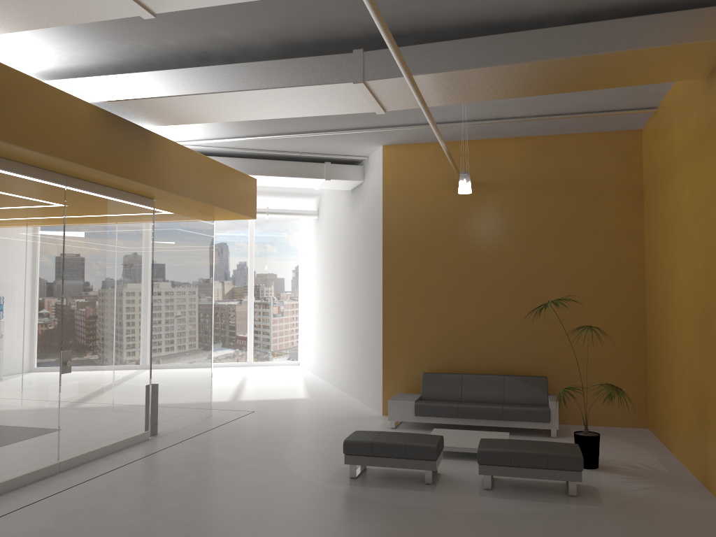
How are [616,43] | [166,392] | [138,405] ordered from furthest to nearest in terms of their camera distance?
1. [166,392]
2. [138,405]
3. [616,43]

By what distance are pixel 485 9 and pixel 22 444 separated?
6.18 meters

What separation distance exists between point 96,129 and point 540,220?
6.50 meters

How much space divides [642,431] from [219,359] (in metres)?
11.6

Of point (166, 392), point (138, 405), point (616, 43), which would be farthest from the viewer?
point (166, 392)

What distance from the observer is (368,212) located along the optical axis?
1124 centimetres

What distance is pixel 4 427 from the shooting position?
6.09 meters

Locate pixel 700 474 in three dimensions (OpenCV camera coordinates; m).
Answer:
(3.58, 2.15, 6.48)

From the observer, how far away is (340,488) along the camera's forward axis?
6.25 m

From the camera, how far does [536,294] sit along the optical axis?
382 inches

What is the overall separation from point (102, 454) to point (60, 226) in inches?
109

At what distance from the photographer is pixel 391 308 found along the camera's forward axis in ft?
33.7

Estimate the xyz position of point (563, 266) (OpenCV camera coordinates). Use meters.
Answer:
(3.19, -0.03, 9.61)

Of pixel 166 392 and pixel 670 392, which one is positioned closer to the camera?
pixel 670 392

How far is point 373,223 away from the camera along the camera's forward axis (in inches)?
430

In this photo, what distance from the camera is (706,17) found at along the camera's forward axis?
5.25 metres

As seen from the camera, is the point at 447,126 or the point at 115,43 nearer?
the point at 115,43

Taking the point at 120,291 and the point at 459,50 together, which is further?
the point at 120,291

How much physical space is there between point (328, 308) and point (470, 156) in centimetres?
568

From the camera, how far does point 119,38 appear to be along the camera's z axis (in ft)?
20.3

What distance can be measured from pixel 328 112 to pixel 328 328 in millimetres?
7953

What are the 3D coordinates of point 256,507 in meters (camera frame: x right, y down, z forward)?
(-0.92, 2.19, 5.66)

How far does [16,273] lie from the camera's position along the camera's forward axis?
20.5ft
